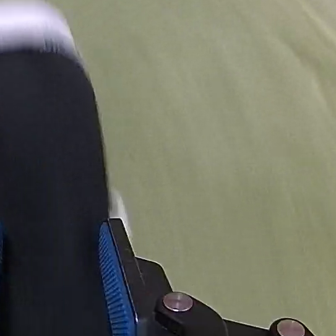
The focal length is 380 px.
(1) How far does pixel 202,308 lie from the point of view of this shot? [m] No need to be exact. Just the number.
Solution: 0.09
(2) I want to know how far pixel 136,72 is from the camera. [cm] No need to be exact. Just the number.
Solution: 25
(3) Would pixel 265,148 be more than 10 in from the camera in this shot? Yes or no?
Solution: no
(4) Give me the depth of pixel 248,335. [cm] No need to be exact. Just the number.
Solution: 8
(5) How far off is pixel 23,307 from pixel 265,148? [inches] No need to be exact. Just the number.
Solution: 6
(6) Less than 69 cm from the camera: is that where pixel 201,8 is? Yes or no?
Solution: yes
